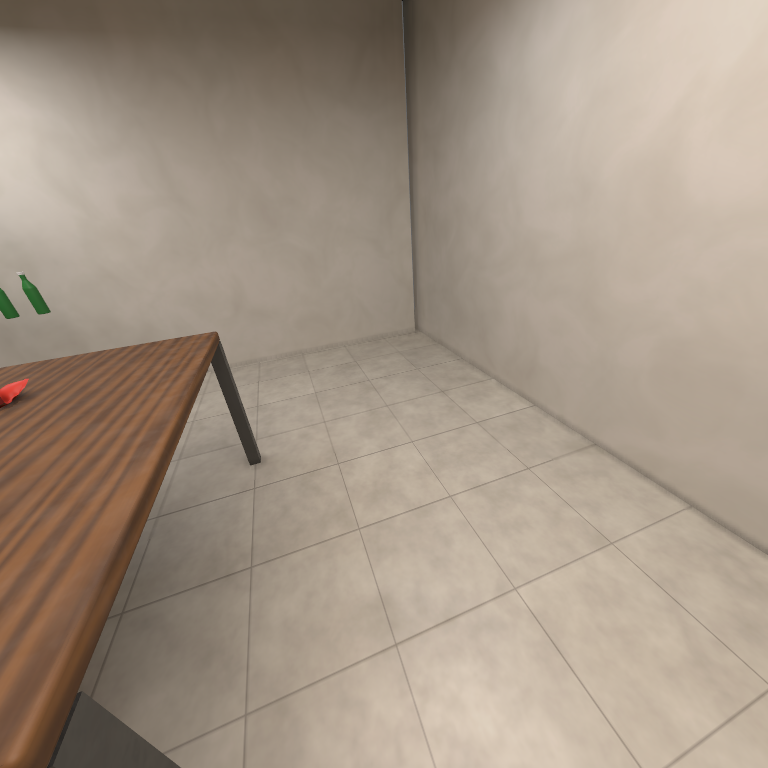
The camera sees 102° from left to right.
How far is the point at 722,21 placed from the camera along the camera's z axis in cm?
94.1

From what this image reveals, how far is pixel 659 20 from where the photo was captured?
1.073 meters

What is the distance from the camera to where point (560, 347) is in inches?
70.13

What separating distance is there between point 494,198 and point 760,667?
2317 mm

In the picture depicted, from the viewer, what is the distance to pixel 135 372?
110.4 centimetres

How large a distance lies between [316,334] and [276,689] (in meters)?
2.782

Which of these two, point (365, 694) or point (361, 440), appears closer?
point (365, 694)

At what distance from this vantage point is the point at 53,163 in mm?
2159

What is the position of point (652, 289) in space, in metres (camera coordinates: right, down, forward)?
(1.105, -0.389, 1.278)

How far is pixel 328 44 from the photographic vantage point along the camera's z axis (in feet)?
7.758

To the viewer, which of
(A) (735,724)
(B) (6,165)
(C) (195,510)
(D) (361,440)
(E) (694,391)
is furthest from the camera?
(B) (6,165)

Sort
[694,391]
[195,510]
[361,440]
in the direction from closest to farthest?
[694,391] < [195,510] < [361,440]

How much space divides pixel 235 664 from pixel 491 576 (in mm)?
890

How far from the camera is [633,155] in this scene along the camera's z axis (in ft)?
4.051

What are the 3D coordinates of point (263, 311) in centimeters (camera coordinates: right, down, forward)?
(-116.6, -70.2, 300.6)

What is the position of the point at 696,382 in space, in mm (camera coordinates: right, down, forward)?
(1215, -6, 1207)

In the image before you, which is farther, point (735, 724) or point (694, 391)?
point (694, 391)

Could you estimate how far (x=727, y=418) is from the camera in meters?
1.143

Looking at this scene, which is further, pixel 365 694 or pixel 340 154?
pixel 340 154

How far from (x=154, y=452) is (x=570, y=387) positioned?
1921mm

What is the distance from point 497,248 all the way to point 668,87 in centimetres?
103.2

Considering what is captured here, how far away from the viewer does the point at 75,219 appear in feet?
7.584

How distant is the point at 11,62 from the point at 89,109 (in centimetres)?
38.3
